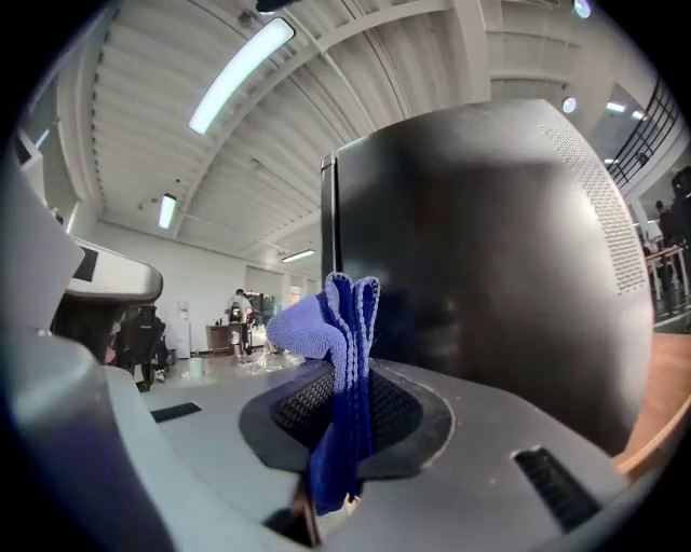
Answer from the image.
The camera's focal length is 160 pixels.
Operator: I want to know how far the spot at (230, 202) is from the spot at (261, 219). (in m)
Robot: I'd say 0.72 meters.
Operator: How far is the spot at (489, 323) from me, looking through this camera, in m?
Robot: That's 0.10 meters.
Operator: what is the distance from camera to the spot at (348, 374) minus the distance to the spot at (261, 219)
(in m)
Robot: -2.85 meters.
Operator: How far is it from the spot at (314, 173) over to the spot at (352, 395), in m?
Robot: Just about 2.57 meters.
